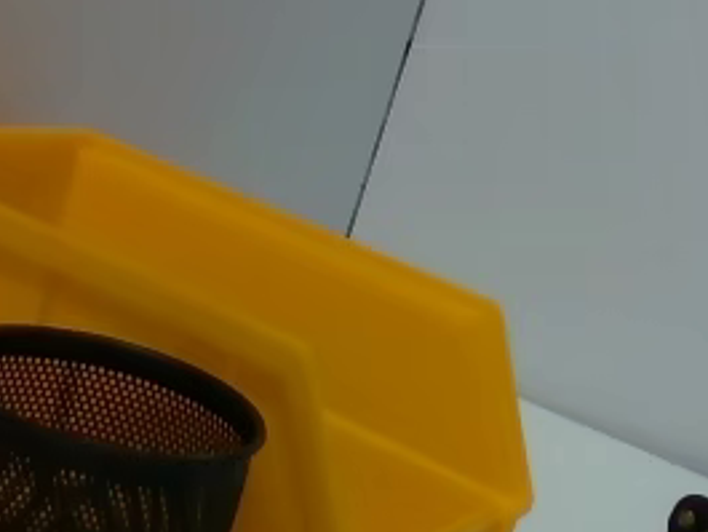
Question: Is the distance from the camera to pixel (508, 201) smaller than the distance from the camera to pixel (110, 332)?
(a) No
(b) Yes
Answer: (a)

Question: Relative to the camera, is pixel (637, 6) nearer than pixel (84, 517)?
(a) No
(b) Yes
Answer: (a)

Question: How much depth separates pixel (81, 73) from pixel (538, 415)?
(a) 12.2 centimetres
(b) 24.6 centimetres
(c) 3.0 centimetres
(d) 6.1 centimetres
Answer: (b)

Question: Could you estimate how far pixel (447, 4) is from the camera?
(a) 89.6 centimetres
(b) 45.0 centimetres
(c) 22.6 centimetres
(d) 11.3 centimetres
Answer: (a)

